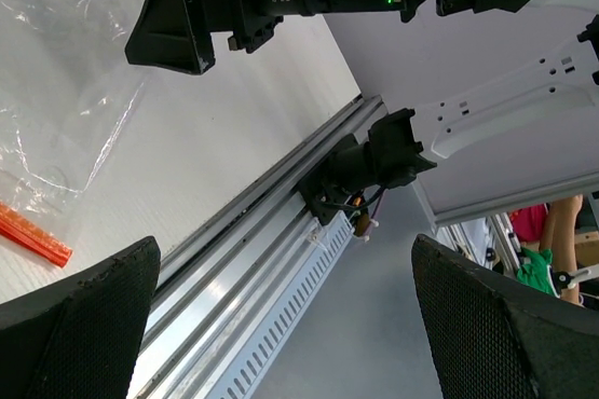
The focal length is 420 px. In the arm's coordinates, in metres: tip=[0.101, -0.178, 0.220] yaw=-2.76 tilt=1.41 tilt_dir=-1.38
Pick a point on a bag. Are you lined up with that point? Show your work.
Bag: at (37, 71)
Going straight down, the gripper lands at: (37, 311)
Gap right in the picture ~ -0.042 m
Gap up in the picture ~ 0.177 m
Picture right, in the arm's axes = (cos(yaw), sin(yaw)) = (cos(-2.76), sin(-2.76)) = (-0.928, -0.372)
Picture up, in the arm's axes = (-sin(yaw), cos(yaw)) = (0.372, -0.928)
Move = gap right * picture right + gap up * picture up = -0.042 * (-0.928, -0.372) + 0.177 * (0.372, -0.928) = (0.105, -0.149) m
Goal = tip + move = (0.101, -0.178) + (0.105, -0.149) = (0.206, -0.327) m
Distance to move = sqrt(0.105**2 + (-0.149)**2) = 0.182 m
Lined up (within 0.02 m)? 0.182 >= 0.02, so no
